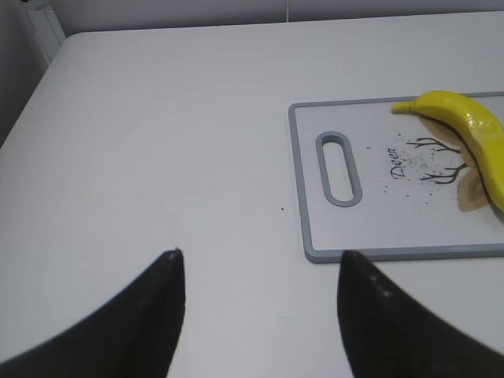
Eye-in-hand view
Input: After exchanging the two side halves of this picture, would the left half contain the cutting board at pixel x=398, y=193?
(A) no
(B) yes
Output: B
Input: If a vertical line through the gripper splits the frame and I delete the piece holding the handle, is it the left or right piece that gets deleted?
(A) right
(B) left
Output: A
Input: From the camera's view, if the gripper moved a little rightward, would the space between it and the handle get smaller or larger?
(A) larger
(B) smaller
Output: B
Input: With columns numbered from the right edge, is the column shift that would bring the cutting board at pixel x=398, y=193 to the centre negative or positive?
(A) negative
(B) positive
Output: B
